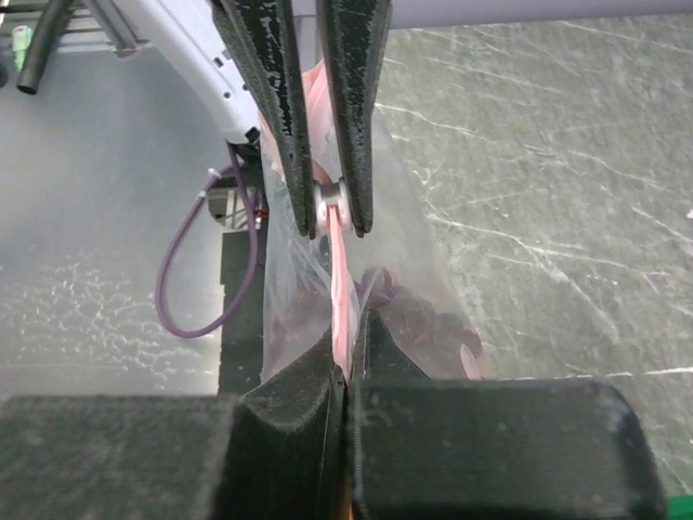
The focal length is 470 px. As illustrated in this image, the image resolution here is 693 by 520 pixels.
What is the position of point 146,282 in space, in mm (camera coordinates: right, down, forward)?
(-232, 26, 564)

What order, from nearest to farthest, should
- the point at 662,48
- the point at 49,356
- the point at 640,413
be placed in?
the point at 640,413, the point at 49,356, the point at 662,48

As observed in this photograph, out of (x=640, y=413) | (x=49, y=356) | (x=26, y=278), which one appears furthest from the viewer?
(x=26, y=278)

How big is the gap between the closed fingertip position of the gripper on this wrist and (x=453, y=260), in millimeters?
408

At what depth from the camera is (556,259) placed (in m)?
0.53

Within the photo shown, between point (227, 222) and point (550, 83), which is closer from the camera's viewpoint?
point (227, 222)

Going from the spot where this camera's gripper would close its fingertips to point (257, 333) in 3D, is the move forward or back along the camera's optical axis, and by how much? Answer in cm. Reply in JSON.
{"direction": "forward", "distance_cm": 37.6}

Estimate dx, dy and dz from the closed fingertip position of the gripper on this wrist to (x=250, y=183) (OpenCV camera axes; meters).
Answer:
(-0.109, -0.102, 0.374)

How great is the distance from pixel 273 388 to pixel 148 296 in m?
0.52

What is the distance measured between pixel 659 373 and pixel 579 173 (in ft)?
0.81

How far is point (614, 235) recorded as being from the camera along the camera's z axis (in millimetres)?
530

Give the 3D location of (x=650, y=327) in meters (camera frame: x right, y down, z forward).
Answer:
(0.331, 0.074, 0.487)

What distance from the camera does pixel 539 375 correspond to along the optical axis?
0.48 m

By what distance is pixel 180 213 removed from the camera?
1.949ft

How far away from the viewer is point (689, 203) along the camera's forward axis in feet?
1.75

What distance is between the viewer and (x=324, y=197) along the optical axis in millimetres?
126

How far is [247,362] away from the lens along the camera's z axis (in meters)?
0.51

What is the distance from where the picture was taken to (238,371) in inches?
20.15

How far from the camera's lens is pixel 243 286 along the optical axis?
53.6 cm

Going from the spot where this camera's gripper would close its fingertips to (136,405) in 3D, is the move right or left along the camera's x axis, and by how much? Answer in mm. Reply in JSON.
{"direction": "left", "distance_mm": 20}

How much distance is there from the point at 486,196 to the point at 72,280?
0.51 meters

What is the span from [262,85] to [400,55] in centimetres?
61.3

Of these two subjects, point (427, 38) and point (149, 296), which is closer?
point (149, 296)

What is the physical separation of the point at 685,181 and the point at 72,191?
773 mm

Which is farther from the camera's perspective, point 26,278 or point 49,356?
point 26,278

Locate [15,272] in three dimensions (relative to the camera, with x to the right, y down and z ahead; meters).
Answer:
(-0.397, 0.015, 0.590)

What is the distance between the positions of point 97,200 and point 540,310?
55.5 cm
